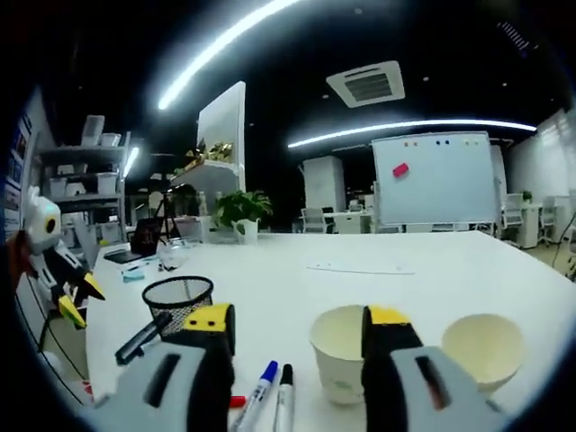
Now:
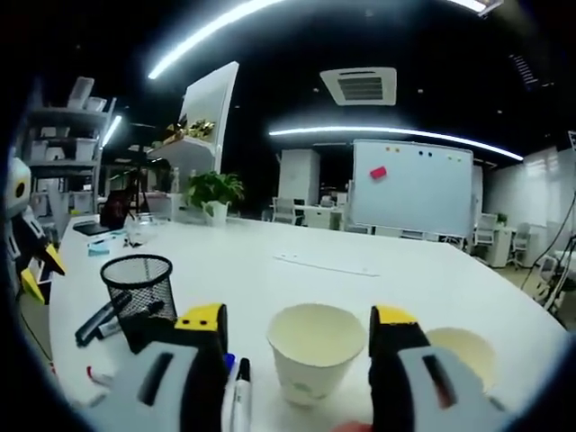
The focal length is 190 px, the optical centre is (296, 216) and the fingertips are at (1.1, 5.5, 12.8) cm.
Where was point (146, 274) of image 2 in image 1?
[186, 294]
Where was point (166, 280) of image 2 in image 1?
[207, 298]
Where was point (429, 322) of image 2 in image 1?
[464, 312]
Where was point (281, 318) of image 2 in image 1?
[321, 322]
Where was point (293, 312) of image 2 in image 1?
[332, 316]
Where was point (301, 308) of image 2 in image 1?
[339, 311]
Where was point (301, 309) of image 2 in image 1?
[338, 312]
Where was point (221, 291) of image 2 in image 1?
[261, 304]
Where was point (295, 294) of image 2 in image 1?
[332, 299]
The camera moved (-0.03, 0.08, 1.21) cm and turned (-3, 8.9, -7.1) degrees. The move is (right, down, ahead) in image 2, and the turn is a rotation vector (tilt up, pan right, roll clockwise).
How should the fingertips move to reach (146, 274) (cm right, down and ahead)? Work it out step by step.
In image 1: (186, 294)
Lens distortion: too large to triangulate
Depth ≈ 17.3 cm
Right of the camera ≈ -18.7 cm
Down from the camera ≈ 7.2 cm
From the fingertips = (right, down, depth) − fingertips = (-18.7, 7.2, 17.3) − (1.1, 5.5, 12.8) = (-19.8, 1.7, 4.5) cm
If I closed now, would that point be between the fingertips? no
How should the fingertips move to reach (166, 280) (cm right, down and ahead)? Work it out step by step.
In image 1: (207, 298)
Lens distortion: too large to triangulate
Depth ≈ 14.4 cm
Right of the camera ≈ -12.6 cm
Down from the camera ≈ 6.2 cm
From the fingertips = (right, down, depth) − fingertips = (-12.6, 6.2, 14.4) − (1.1, 5.5, 12.8) = (-13.7, 0.7, 1.6) cm
If I closed now, would that point be between the fingertips? no
